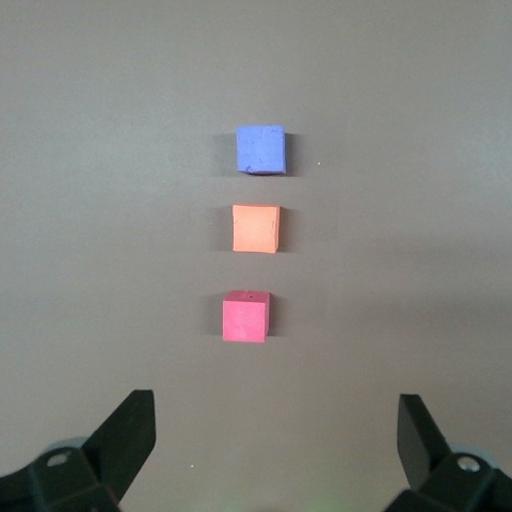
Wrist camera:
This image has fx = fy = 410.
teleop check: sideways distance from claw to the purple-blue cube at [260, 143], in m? left 0.046 m
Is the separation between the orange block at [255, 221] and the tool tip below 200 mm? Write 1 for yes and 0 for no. 0
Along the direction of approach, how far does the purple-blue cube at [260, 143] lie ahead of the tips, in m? 0.399 m
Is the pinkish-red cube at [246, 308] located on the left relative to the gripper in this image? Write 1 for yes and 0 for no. 1
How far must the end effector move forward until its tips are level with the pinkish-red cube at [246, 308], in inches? 16.3 in
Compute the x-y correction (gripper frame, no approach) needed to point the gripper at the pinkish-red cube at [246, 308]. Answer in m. left 0.069 m / down 0.042 m
